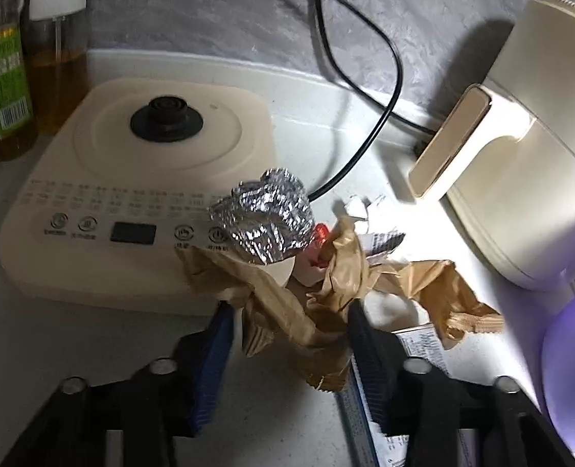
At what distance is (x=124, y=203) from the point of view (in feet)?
0.517

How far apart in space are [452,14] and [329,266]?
316 mm

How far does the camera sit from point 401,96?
0.326m

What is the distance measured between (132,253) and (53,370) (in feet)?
0.246

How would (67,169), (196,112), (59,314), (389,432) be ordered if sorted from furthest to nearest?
1. (196,112)
2. (67,169)
3. (59,314)
4. (389,432)

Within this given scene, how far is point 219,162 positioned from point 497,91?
26.0 centimetres

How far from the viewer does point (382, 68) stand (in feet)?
0.976

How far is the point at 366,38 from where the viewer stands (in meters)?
0.270

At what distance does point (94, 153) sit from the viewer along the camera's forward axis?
0.175 meters

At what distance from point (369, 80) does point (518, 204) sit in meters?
0.202

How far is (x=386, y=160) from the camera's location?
0.325m

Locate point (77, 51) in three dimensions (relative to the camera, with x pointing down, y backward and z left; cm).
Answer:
(-15.0, -18.4, 17.4)

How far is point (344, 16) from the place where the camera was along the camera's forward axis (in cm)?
25.0

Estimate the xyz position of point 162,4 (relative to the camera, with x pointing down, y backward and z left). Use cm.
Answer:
(-21.0, -21.6, 11.5)

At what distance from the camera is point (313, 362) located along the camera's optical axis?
131 mm

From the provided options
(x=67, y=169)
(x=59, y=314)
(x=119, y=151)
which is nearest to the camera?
(x=59, y=314)

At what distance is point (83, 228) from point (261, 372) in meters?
0.118

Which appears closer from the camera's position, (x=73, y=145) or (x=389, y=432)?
(x=389, y=432)

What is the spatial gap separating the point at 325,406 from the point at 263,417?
0.032 metres

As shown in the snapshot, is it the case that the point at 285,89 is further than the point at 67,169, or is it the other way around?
the point at 285,89

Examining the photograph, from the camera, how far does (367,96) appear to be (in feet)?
1.003

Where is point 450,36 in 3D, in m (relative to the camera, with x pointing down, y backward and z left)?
(-0.219, -0.265, -0.181)

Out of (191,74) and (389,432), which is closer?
(389,432)
